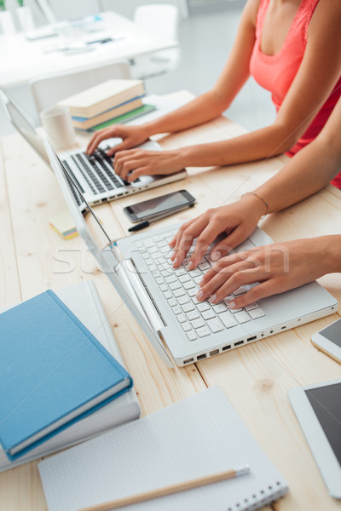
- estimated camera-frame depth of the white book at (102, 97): 166.6 cm
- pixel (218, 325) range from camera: 97.6 cm
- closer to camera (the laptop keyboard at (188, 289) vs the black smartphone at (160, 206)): The laptop keyboard
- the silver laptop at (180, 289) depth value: 104.8 cm
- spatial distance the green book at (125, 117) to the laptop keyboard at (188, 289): 76.7 cm
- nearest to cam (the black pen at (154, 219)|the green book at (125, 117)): The black pen
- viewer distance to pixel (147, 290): 106.4 cm
